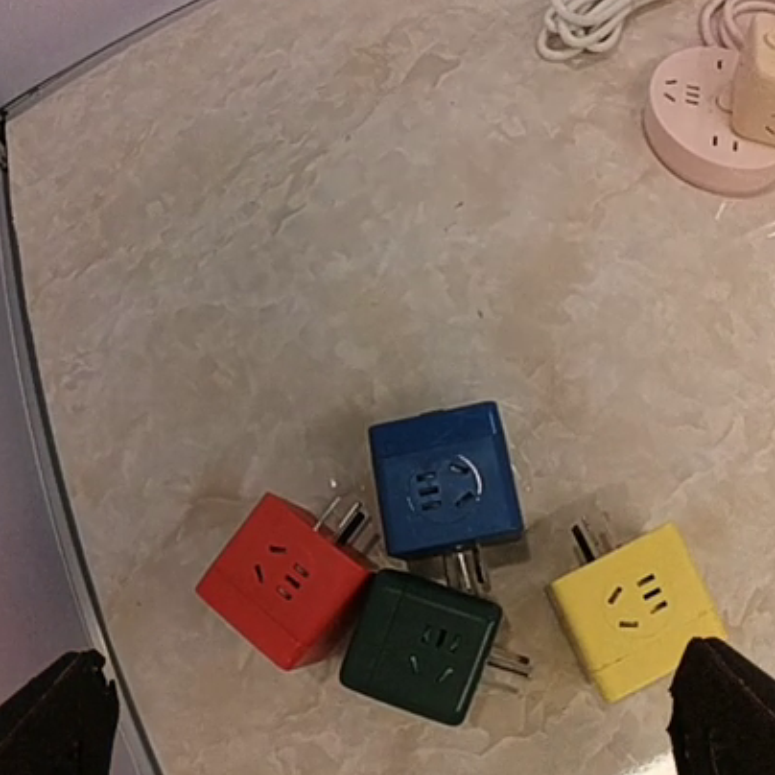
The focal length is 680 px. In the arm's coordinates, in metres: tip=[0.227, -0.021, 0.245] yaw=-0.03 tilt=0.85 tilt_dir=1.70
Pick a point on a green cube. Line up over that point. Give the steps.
Green cube: pixel (424, 637)
Where the gripper would land: (467, 641)
Error right in the picture: about -0.018 m
Error up in the picture: about 0.002 m
Picture right, in the arm's axes = (cos(yaw), sin(yaw)) = (cos(-0.03), sin(-0.03)) = (1.000, -0.030)
Picture up, in the arm's axes = (-sin(yaw), cos(yaw)) = (0.030, 1.000)
Move = error right * picture right + error up * picture up = -0.018 * (1.000, -0.030) + 0.002 * (0.030, 1.000) = (-0.018, 0.003) m
Target = tip + move = (0.227, -0.021) + (-0.018, 0.003) = (0.209, -0.018) m
Length of the move = sqrt((-0.018)^2 + 0.003^2) = 0.018 m
Already lined up (within 0.02 m)? 0.018 < 0.02, so yes
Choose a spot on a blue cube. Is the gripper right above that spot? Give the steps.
Blue cube: pixel (446, 484)
Where the gripper would land: (467, 641)
Error right in the picture: about -0.007 m
Error up in the picture: about 0.067 m
Picture right, in the arm's axes = (cos(yaw), sin(yaw)) = (cos(-0.03), sin(-0.03)) = (1.000, -0.030)
Picture up, in the arm's axes = (-sin(yaw), cos(yaw)) = (0.030, 1.000)
Move = error right * picture right + error up * picture up = -0.007 * (1.000, -0.030) + 0.067 * (0.030, 1.000) = (-0.005, 0.067) m
Target = tip + move = (0.227, -0.021) + (-0.005, 0.067) = (0.222, 0.046) m
Length of the move = sqrt((-0.005)^2 + 0.067^2) = 0.067 m
Lined up (within 0.02 m)? 0.067 >= 0.02, so no
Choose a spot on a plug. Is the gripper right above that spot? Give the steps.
Plug: pixel (288, 580)
Where the gripper would land: (467, 641)
Error right in the picture: about -0.077 m
Error up in the picture: about 0.028 m
Picture right, in the arm's axes = (cos(yaw), sin(yaw)) = (cos(-0.03), sin(-0.03)) = (1.000, -0.030)
Picture up, in the arm's axes = (-sin(yaw), cos(yaw)) = (0.030, 1.000)
Move = error right * picture right + error up * picture up = -0.077 * (1.000, -0.030) + 0.028 * (0.030, 1.000) = (-0.076, 0.030) m
Target = tip + move = (0.227, -0.021) + (-0.076, 0.030) = (0.151, 0.009) m
Length of the move = sqrt((-0.076)^2 + 0.030^2) = 0.082 m
Lined up (within 0.02 m)? 0.082 >= 0.02, so no
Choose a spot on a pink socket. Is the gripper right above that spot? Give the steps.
Pink socket: pixel (689, 133)
Where the gripper would land: (467, 641)
Error right in the picture: about 0.148 m
Error up in the picture: about 0.263 m
Picture right, in the arm's axes = (cos(yaw), sin(yaw)) = (cos(-0.03), sin(-0.03)) = (1.000, -0.030)
Picture up, in the arm's axes = (-sin(yaw), cos(yaw)) = (0.030, 1.000)
Move = error right * picture right + error up * picture up = 0.148 * (1.000, -0.030) + 0.263 * (0.030, 1.000) = (0.156, 0.259) m
Target = tip + move = (0.227, -0.021) + (0.156, 0.259) = (0.383, 0.238) m
Length of the move = sqrt(0.156^2 + 0.259^2) = 0.302 m
Lined up (within 0.02 m)? 0.302 >= 0.02, so no
